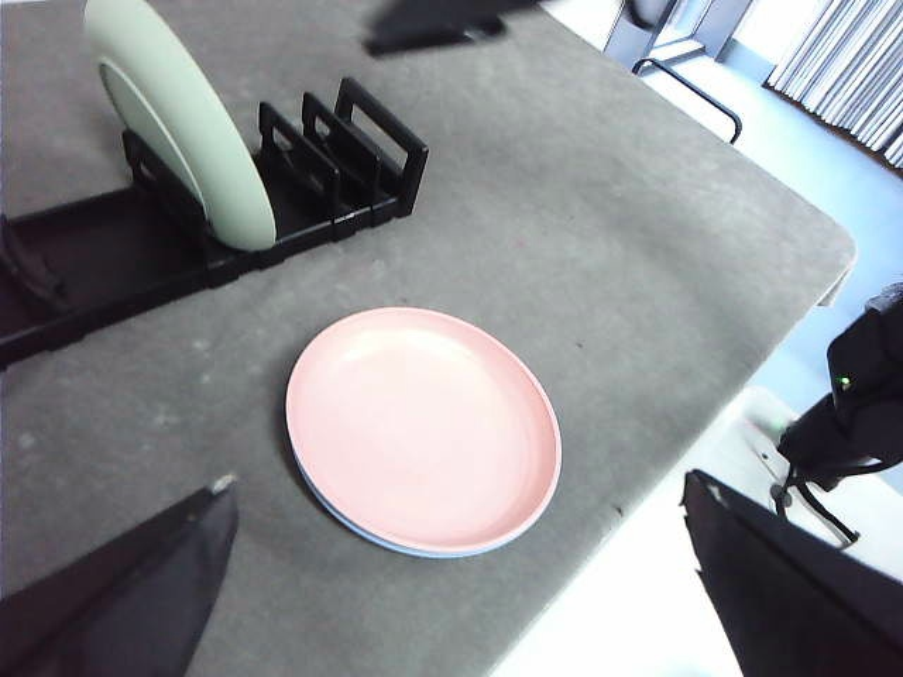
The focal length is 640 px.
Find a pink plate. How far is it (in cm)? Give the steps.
Position in the image: (423, 430)
Edges: (288, 432), (559, 432)
Apparent size = 559 - 288 = 271 px
True size ≈ 19.9 cm
Depth = focal length · true size / apparent size = 640 · 19.9 / 271 = 47.0 cm
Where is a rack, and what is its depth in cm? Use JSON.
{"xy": [212, 226], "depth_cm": 46.9}
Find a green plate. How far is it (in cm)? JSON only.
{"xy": [184, 127], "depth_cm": 37.9}
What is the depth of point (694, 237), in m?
0.76
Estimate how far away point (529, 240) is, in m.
0.67
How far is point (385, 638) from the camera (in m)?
0.39
